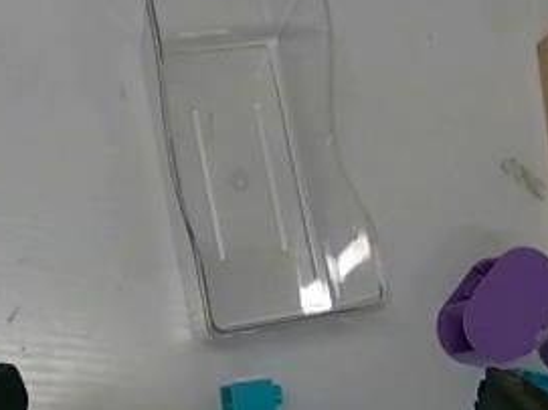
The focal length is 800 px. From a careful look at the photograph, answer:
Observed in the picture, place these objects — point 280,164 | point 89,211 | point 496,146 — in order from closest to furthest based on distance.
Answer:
point 89,211 < point 280,164 < point 496,146

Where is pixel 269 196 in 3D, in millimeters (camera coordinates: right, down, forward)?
(-2, -3, 404)

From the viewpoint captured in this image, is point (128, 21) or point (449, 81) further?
point (449, 81)

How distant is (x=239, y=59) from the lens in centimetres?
41.8

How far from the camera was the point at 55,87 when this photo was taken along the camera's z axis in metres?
0.392

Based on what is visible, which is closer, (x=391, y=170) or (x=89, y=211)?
(x=89, y=211)

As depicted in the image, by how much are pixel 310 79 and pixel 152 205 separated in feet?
0.353

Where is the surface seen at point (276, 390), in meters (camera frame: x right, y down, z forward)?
(0.001, 0.084, 0.350)

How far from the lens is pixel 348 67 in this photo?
43.2 centimetres

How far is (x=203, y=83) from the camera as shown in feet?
1.345

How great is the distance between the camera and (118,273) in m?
0.376

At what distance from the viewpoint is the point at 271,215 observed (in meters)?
0.401

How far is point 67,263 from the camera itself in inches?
14.62

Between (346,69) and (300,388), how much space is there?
6.70 inches

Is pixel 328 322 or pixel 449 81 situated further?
pixel 449 81

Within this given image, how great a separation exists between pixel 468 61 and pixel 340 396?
0.654 ft

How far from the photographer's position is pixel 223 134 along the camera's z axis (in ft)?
1.332

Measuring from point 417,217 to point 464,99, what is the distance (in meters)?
0.074

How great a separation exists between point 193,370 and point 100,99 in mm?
140

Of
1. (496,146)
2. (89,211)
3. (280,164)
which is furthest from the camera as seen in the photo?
(496,146)

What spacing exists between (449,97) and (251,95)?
0.363 feet

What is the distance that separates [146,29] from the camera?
0.408m

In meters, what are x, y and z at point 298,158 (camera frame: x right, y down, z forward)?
(0.012, -0.023, 0.412)
